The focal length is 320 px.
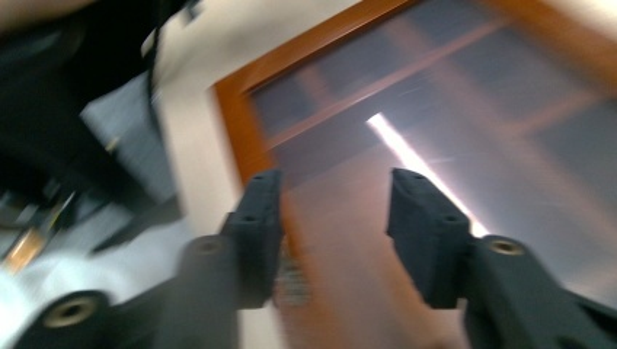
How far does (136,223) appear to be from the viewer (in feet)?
1.519

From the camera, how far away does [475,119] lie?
214 millimetres

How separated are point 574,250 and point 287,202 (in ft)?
0.548

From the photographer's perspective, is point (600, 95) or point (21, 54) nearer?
point (600, 95)

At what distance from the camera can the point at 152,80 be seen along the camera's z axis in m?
0.352

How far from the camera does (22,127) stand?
1.094 ft

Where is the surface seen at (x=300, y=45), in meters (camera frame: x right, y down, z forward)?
(-0.006, -0.124, 0.300)

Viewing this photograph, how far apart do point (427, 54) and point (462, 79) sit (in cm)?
3.8

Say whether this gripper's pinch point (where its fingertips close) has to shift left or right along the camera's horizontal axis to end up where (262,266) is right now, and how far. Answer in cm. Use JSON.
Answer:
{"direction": "left", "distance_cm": 2.0}

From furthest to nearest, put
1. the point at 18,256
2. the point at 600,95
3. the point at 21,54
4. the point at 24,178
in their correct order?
the point at 18,256 > the point at 24,178 > the point at 21,54 > the point at 600,95

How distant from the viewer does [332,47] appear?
0.950ft

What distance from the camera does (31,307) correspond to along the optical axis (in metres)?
0.270

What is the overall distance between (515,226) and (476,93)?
9.9 cm

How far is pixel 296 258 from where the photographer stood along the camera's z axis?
202mm

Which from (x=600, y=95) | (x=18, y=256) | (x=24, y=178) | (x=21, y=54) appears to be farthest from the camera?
(x=18, y=256)

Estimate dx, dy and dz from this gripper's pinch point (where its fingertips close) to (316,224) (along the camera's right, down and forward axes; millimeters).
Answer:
(-3, 25, 98)

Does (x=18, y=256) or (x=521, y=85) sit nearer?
(x=521, y=85)

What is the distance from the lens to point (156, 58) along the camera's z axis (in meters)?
0.342

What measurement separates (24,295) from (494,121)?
407 millimetres

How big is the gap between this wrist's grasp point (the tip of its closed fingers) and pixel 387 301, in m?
0.096

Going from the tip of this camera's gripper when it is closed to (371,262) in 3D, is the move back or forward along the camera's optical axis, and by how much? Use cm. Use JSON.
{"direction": "forward", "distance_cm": 7.7}

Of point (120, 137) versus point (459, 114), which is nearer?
point (459, 114)

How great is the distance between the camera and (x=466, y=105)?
222mm

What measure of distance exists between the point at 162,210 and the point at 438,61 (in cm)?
40.1

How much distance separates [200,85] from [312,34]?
0.423 feet

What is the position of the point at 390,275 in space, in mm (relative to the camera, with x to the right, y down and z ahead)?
(48, 58, 183)

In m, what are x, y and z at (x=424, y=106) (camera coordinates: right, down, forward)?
(0.086, -0.050, 0.232)
